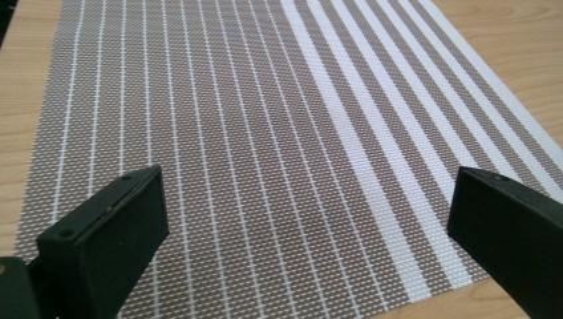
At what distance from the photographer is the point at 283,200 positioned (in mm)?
140

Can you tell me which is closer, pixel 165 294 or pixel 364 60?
pixel 165 294

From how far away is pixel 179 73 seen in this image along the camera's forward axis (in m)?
0.172

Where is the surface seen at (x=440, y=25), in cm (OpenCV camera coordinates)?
(13.8, -11.6, 24.9)

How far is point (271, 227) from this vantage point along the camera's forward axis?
0.431 ft

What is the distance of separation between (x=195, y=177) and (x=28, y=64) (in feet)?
0.391

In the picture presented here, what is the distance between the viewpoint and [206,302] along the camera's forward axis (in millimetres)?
112

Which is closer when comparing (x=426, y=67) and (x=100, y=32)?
(x=100, y=32)

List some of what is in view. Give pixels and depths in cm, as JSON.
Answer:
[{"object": "placemat", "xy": [266, 133], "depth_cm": 15.9}]

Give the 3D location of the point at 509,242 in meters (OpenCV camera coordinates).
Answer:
(0.056, 0.020, 0.071)

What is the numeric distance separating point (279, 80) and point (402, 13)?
14.8 cm

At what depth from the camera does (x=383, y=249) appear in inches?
5.28

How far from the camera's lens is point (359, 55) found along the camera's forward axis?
0.208 metres

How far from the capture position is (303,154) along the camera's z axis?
0.155m

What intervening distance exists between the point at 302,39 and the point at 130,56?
0.114m

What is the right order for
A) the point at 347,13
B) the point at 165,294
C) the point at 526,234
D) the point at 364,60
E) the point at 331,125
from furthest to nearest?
the point at 347,13
the point at 364,60
the point at 331,125
the point at 165,294
the point at 526,234

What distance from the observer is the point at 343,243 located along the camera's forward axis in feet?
0.434

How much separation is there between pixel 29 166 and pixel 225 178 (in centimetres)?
8.7
